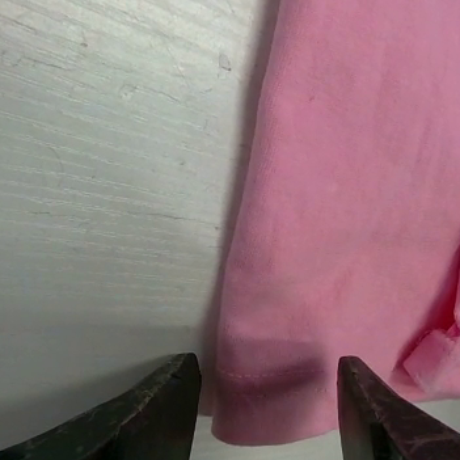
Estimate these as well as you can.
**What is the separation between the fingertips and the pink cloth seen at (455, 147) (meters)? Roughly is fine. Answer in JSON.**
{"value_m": 0.09}

